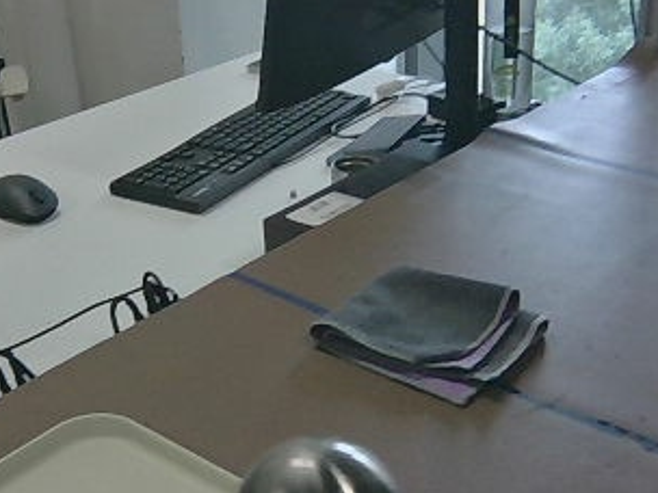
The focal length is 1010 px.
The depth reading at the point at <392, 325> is 73.3 cm.
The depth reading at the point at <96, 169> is 133.3 cm.
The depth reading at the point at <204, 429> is 64.6 cm.
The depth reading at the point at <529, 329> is 73.0 cm.
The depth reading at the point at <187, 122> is 149.6 cm.
